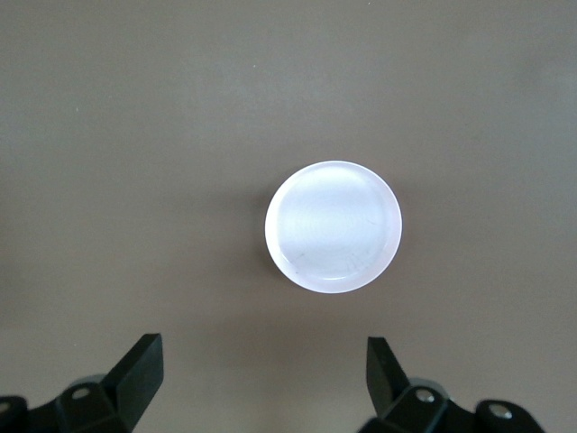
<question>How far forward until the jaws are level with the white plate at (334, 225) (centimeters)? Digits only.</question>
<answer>32.4</answer>
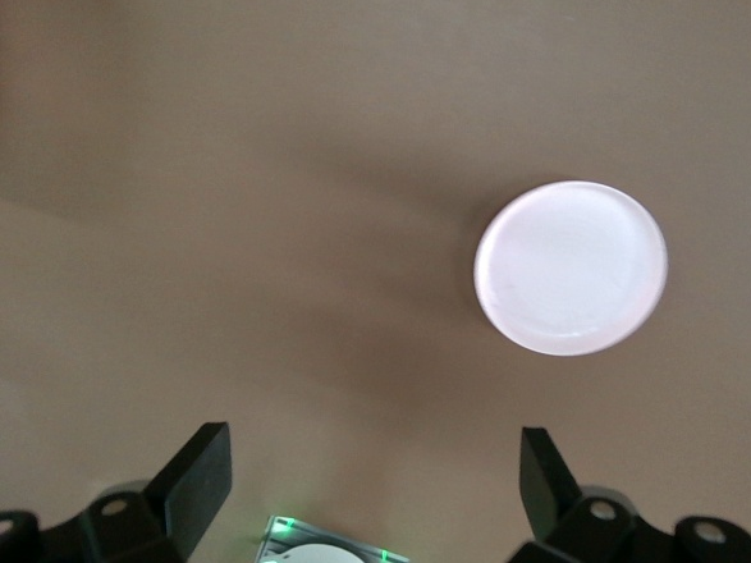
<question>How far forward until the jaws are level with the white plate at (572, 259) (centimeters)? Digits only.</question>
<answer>34.2</answer>
